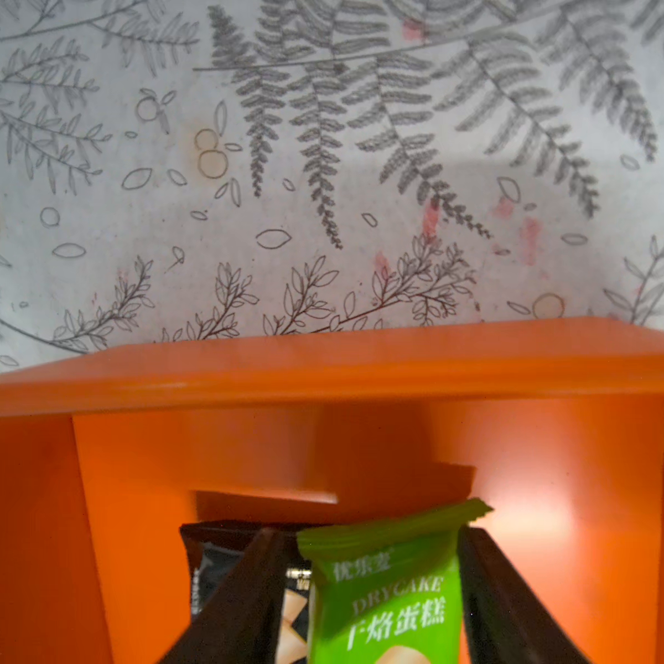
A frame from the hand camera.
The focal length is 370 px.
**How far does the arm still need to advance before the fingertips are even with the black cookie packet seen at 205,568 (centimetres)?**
0.8 cm

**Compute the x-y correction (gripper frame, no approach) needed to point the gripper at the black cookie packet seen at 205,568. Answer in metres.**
0.048 m left / 0.021 m down

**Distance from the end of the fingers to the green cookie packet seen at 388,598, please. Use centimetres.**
1.6 cm

